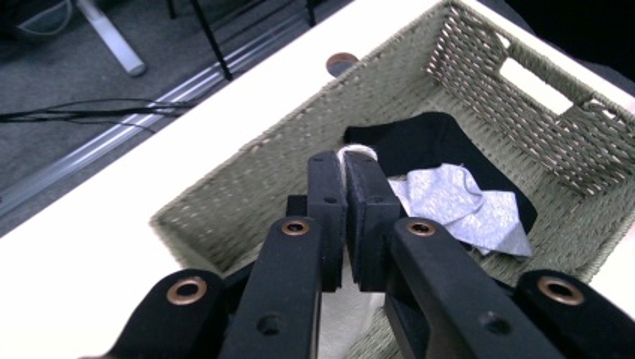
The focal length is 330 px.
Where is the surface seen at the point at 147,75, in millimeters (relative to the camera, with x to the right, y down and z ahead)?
(-687, -422, 1306)

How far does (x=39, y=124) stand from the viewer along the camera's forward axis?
1220mm

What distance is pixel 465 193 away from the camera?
36.0 centimetres

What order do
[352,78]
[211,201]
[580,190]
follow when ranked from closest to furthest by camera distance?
[211,201]
[352,78]
[580,190]

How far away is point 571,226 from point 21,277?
60.6cm

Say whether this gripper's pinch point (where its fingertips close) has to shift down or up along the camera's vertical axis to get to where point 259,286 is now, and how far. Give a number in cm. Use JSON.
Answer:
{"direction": "down", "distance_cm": 1.7}

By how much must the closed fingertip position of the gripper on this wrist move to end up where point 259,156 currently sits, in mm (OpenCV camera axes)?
(-65, -24, 198)

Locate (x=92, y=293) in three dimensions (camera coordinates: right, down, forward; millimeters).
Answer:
(-246, 125, 352)

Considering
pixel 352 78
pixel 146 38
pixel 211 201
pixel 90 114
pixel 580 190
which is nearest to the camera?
pixel 211 201

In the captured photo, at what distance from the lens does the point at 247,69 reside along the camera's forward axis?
4.244ft

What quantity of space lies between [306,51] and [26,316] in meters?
0.468

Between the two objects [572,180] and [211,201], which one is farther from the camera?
[572,180]

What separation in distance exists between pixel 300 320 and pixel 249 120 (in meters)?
0.412

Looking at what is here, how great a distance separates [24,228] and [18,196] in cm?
100.2

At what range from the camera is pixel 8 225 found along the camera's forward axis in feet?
3.528

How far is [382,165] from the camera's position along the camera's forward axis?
39.6 cm

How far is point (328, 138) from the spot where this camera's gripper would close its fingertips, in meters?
0.279

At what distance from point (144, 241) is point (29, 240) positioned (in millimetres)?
136

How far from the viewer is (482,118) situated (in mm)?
425

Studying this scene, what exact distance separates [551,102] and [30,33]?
187.6 centimetres

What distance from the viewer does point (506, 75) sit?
45.7 centimetres

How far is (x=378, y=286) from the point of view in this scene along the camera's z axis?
0.291 feet

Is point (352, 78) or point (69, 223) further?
point (69, 223)

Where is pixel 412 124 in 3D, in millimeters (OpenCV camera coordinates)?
(122, -70, 416)

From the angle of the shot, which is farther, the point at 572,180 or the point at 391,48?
the point at 572,180

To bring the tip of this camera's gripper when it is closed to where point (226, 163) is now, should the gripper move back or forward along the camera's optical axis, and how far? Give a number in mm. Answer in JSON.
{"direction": "forward", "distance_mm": 170}

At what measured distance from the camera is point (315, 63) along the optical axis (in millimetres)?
474
